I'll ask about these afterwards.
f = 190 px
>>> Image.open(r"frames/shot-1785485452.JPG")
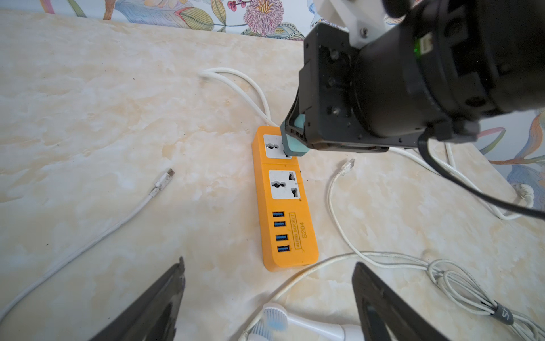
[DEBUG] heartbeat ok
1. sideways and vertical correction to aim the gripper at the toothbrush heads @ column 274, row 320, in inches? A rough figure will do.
0 in right, 4 in down.
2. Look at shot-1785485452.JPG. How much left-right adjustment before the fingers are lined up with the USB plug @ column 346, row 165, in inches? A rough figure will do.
5 in right.
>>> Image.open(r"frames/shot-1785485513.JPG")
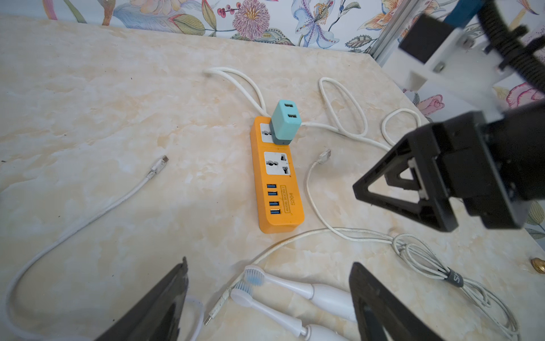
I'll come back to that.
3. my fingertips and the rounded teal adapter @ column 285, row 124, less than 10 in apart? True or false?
True.
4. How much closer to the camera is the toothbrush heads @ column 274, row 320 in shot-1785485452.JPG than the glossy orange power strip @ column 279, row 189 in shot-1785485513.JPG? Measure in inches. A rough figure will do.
3 in.
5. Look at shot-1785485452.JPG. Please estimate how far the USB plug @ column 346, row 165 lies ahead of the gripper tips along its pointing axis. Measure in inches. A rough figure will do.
8 in.
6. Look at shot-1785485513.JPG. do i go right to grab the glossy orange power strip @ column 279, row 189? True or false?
True.
